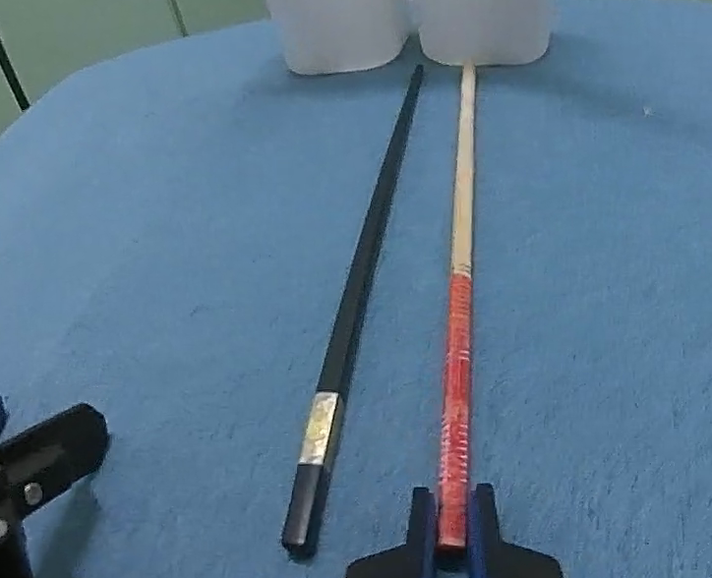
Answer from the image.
> Determine whether the point at (420, 471) is positioned at a distance of less than 5.9 centimeters from the camera. Yes or no?
No
> How far away from the viewer does the point at (46, 224) sit? No need to be exact.
Roughly 27 centimeters
> Camera-to-point at (602, 426) range? No need to be exact.
Roughly 13 centimeters
> When you look at this picture and think about how far things are from the camera, which would you say is nearer, the point at (339, 93) or the point at (24, 147)?
The point at (339, 93)
> What's the depth to the point at (354, 280)? No need to be exact.
Roughly 18 centimeters
